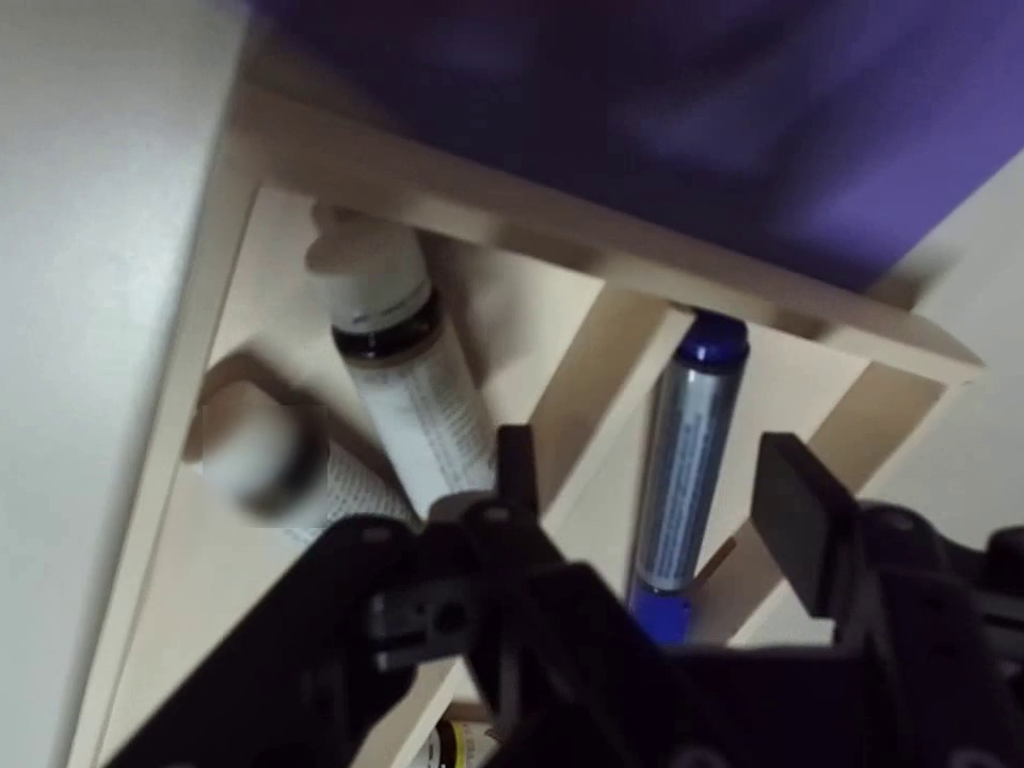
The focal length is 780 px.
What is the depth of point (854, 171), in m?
0.182
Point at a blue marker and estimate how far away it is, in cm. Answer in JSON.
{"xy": [701, 380], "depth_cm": 18.2}
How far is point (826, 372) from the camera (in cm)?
21.6
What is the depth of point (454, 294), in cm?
17.2
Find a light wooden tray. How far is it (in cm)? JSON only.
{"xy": [602, 300], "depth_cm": 18.1}
